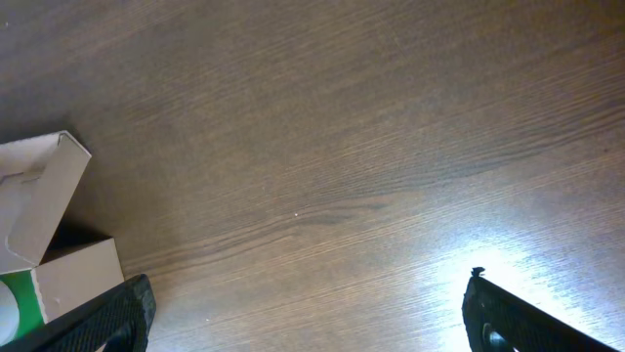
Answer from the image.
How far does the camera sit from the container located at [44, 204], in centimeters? 30.5
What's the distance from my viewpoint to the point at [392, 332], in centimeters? 35.4
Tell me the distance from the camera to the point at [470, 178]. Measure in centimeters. 33.2
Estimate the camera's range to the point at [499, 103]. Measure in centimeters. 32.3
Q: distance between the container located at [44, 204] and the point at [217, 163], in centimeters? 16.8
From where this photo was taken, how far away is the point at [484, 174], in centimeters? 33.0
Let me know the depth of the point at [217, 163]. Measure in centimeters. 35.7
